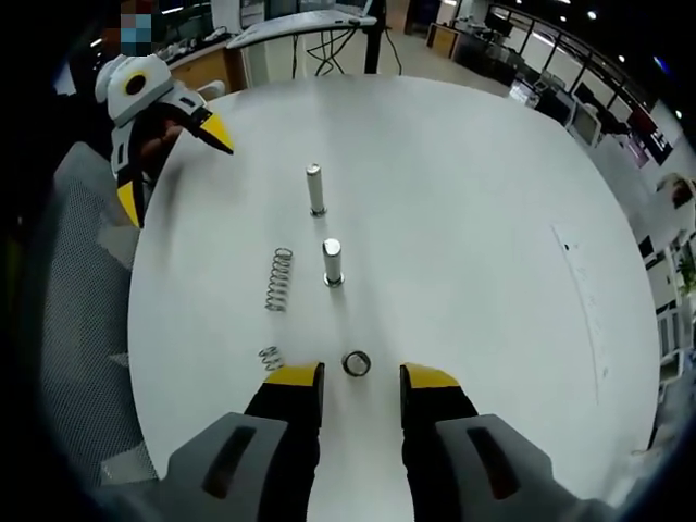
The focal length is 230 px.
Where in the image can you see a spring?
(357, 362)

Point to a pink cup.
This photo doesn't show any pink cup.

